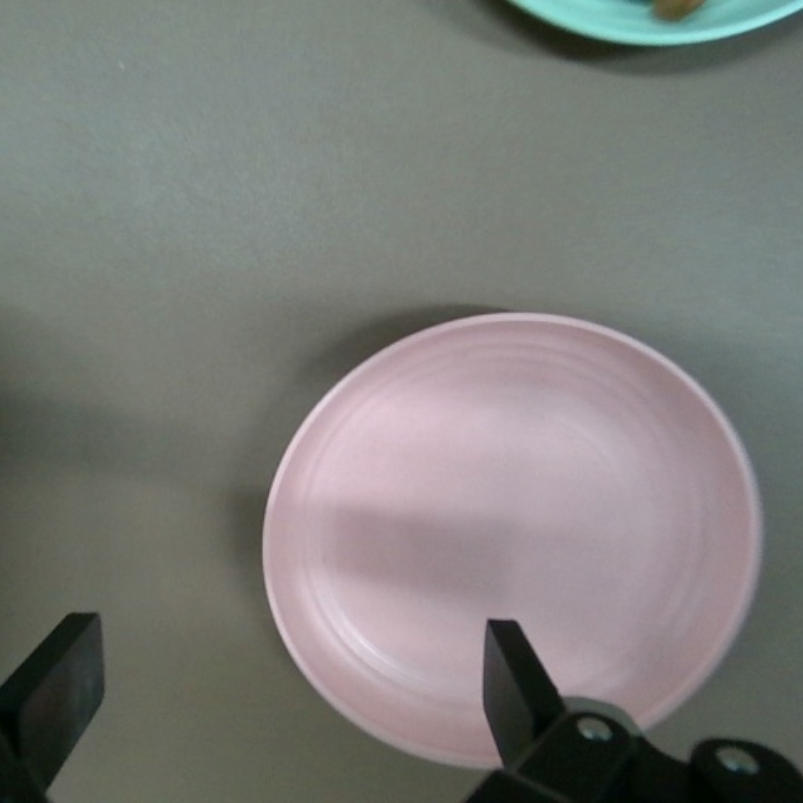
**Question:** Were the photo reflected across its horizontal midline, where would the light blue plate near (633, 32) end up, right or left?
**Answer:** Right

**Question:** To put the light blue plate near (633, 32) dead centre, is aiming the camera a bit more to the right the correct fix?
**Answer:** Yes

